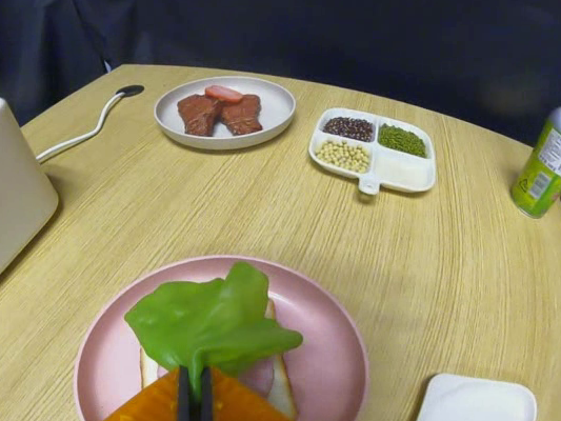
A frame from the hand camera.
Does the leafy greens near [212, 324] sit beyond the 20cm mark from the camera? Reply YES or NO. NO.
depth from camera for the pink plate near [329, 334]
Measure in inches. 9.7in.
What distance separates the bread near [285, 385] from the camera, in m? 0.211m.
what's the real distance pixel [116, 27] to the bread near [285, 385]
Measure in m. 1.079m.
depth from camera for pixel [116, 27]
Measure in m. 0.808m.
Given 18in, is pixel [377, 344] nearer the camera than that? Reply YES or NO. YES.
